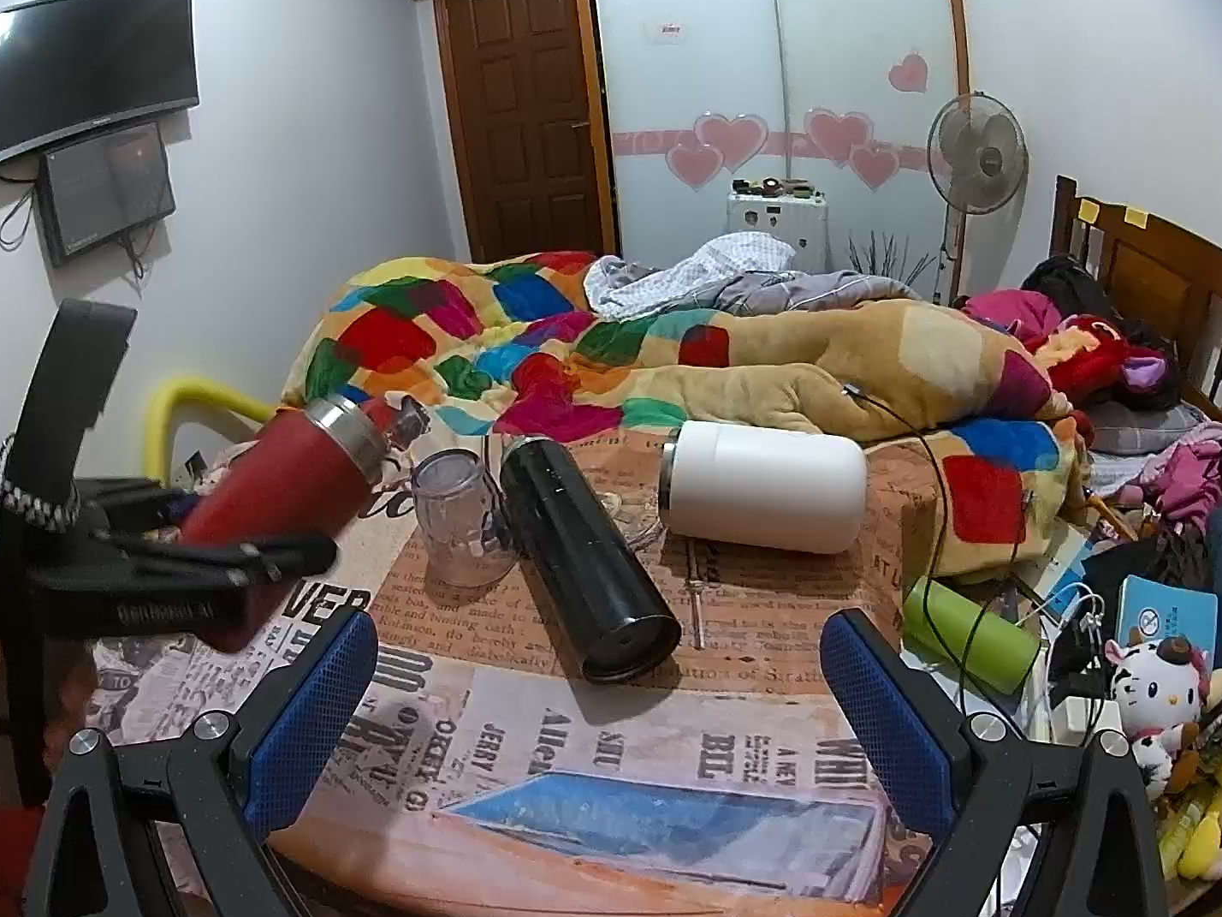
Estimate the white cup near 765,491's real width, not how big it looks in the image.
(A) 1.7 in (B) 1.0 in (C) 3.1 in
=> C
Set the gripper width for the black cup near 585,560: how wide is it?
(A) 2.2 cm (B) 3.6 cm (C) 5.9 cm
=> C
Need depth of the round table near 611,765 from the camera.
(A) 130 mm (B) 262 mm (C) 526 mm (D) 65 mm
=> B
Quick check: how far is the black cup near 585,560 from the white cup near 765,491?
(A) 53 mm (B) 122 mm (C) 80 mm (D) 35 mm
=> B
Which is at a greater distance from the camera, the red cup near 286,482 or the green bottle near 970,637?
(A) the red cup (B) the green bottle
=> B
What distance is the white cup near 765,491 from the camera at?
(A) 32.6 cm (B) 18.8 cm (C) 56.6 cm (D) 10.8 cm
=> A
